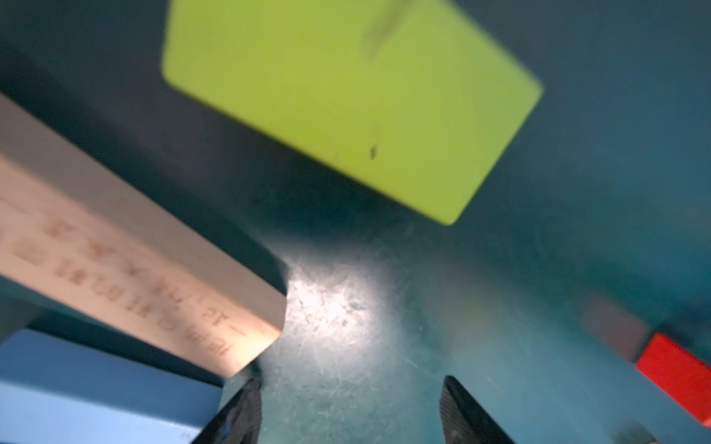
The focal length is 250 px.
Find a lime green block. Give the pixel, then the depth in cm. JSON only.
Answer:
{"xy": [347, 104], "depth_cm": 5.6}

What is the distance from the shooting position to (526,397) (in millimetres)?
130

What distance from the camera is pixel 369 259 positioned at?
0.077 meters

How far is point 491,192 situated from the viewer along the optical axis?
7.2 cm

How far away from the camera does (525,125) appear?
0.209 feet

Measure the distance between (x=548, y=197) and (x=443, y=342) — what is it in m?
0.062

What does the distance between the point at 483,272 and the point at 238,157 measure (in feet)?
0.269

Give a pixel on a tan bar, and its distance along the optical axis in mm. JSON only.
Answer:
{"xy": [134, 269], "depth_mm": 57}

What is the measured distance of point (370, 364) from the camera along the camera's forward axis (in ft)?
0.332

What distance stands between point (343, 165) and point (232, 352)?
6.0 centimetres

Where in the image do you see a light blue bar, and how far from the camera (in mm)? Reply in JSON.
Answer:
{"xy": [76, 383], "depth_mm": 75}

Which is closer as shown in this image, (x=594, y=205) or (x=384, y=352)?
(x=594, y=205)

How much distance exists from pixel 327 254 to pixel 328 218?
0.011m

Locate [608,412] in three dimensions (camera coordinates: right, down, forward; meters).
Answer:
(0.158, 0.106, 0.153)

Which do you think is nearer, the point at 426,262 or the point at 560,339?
the point at 426,262

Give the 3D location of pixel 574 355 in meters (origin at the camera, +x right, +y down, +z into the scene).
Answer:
(0.102, 0.055, 0.115)

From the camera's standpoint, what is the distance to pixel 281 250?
7.2 cm

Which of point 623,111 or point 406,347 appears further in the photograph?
point 406,347

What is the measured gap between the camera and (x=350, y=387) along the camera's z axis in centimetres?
10.7

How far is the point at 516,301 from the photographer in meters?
0.094
